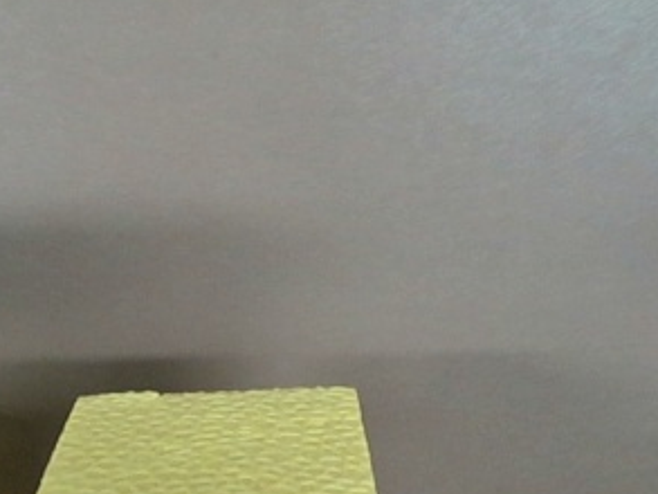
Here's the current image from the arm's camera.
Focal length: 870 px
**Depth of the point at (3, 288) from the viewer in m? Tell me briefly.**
About 0.270 metres from the camera.

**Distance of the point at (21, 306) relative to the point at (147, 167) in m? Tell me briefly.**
roughly 0.061 metres

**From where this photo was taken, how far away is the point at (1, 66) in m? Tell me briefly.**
Roughly 0.261 metres from the viewpoint.

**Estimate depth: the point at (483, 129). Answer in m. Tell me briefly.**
Approximately 0.267 metres.

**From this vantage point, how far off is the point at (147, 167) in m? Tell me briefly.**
The depth is 0.266 metres.

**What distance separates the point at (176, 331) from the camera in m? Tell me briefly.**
The camera is 0.273 metres from the point at (176, 331).

